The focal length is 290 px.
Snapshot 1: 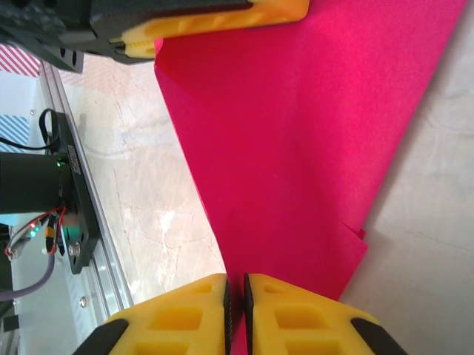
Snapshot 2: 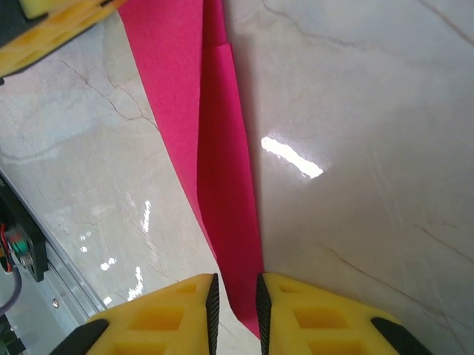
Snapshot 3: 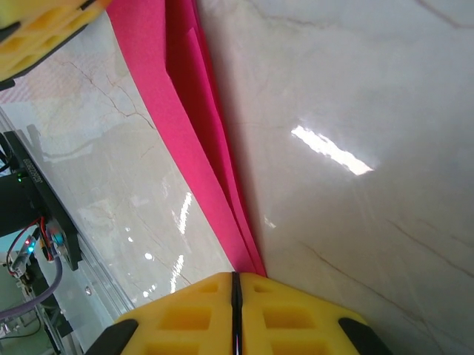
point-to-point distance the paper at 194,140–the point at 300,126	3.5 cm
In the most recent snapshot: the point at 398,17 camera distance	4.2 cm
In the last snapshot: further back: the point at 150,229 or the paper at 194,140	The point at 150,229
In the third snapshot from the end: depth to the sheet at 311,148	9.9 cm
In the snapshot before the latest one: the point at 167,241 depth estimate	12.3 cm
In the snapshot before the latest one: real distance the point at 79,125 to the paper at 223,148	9.8 cm
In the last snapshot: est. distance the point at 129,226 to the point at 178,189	6.8 cm
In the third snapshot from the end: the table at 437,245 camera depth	7.3 cm
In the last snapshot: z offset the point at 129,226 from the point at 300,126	9.8 cm
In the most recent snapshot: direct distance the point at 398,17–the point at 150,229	12.4 cm
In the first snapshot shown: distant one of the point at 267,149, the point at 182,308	The point at 267,149
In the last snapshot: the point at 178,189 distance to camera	10.6 cm
